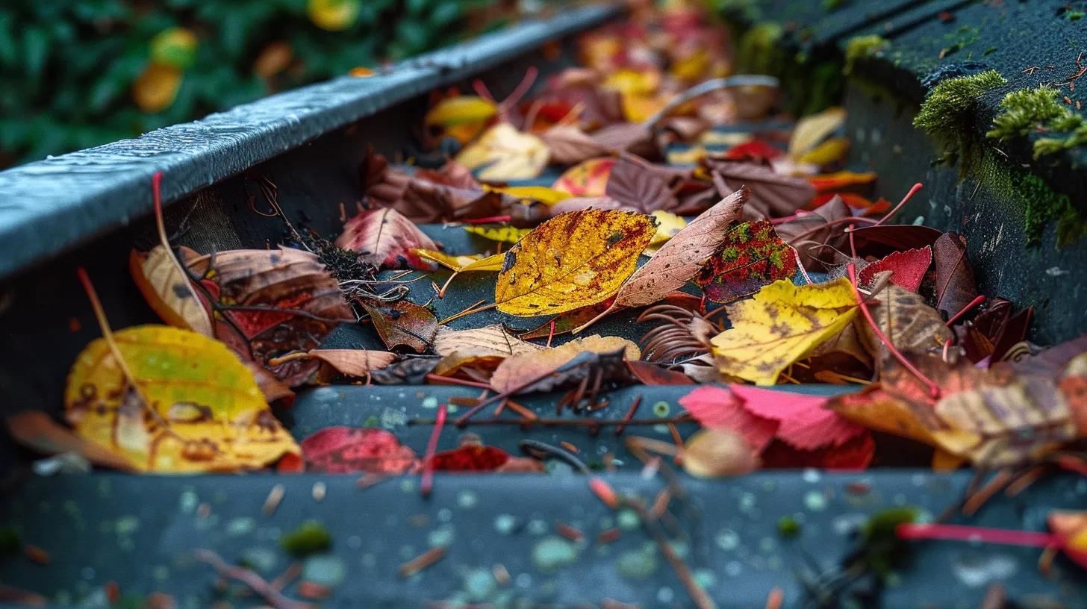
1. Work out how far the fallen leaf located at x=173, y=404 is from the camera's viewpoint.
40.9 cm
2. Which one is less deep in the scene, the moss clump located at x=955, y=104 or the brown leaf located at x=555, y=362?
The brown leaf
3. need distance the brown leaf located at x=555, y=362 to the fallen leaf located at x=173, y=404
11.7 cm
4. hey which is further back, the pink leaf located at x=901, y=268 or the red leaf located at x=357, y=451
The pink leaf
